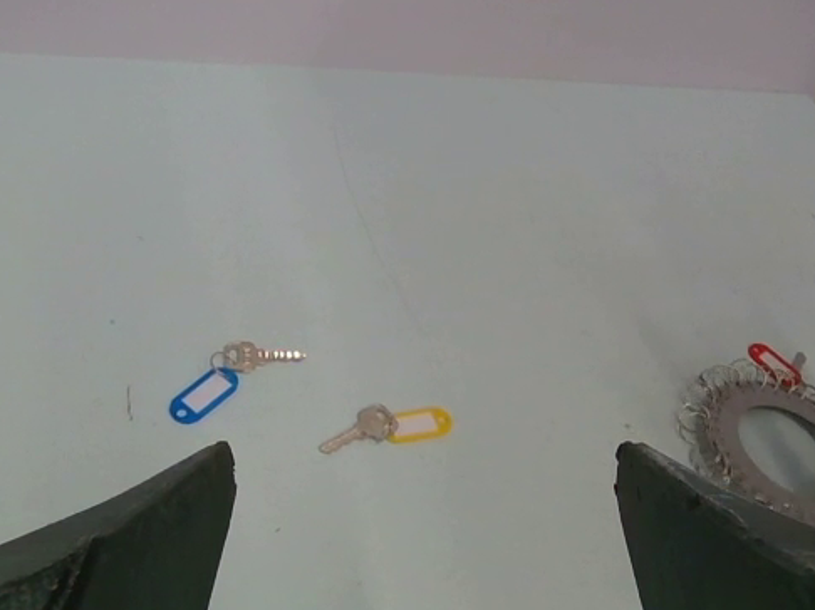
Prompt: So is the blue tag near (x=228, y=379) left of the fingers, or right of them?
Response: left

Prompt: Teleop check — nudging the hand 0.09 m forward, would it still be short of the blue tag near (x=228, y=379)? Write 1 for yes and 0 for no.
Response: 1

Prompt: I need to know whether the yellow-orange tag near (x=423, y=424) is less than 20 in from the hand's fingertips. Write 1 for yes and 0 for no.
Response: 1

